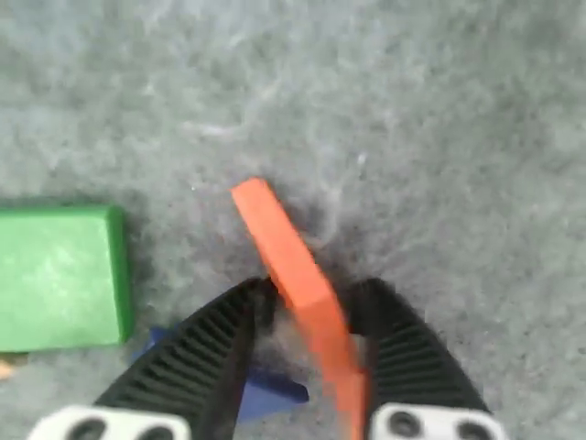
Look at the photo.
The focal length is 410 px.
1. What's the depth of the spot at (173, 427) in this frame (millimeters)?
72
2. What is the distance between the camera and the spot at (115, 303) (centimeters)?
10
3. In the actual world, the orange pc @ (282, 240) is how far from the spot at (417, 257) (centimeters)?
4
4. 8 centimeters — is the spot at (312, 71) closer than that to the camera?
no
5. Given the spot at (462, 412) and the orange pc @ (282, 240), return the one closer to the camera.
spot at (462, 412)
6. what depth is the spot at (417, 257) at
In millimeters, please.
121
